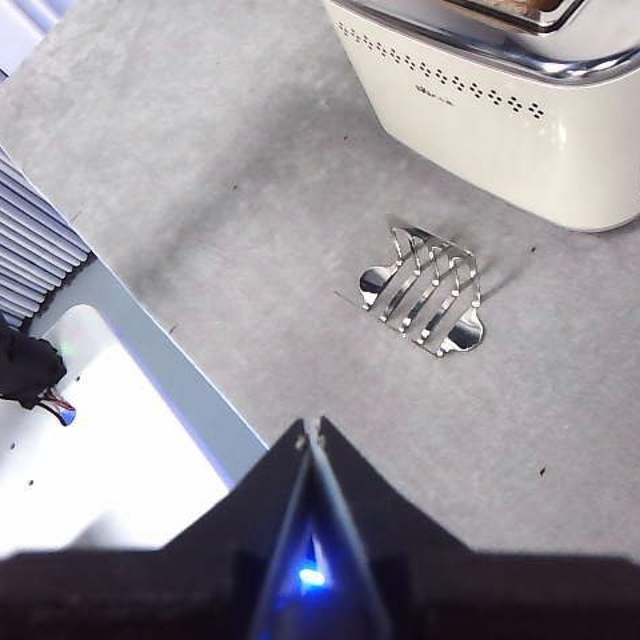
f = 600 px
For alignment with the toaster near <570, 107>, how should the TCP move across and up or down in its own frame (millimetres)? The gripper should go 133 mm to the right and 61 mm up.
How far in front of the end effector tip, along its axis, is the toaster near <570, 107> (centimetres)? 22.8 cm in the pointing direction.
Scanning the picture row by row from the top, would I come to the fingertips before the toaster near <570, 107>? No.
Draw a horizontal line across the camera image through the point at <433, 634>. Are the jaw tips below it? No.
